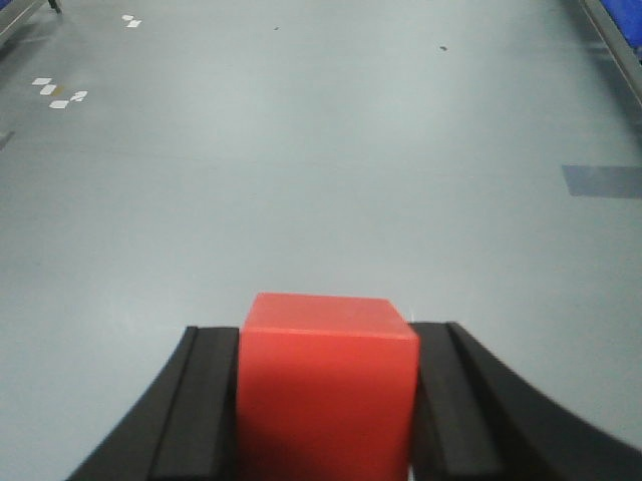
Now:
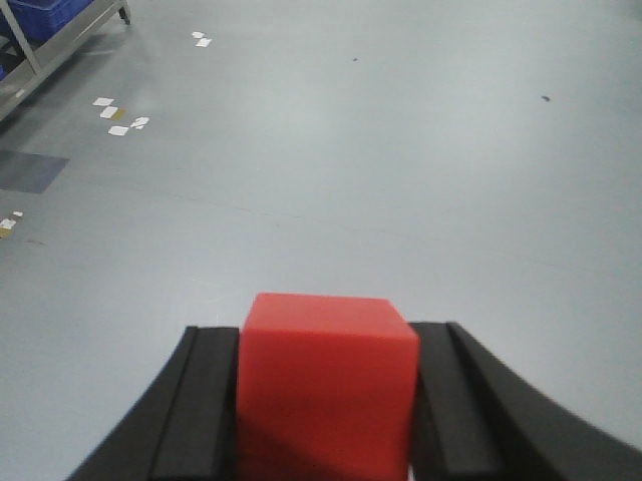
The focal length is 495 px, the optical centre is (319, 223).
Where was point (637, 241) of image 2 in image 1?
[569, 220]
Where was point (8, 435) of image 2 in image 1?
out of view
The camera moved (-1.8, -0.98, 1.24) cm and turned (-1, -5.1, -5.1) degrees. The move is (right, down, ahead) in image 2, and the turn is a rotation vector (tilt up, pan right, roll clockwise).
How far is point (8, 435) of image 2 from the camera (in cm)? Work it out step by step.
Same point in image 1: out of view, so can't triangulate
Estimated depth ≈ 105.8 cm
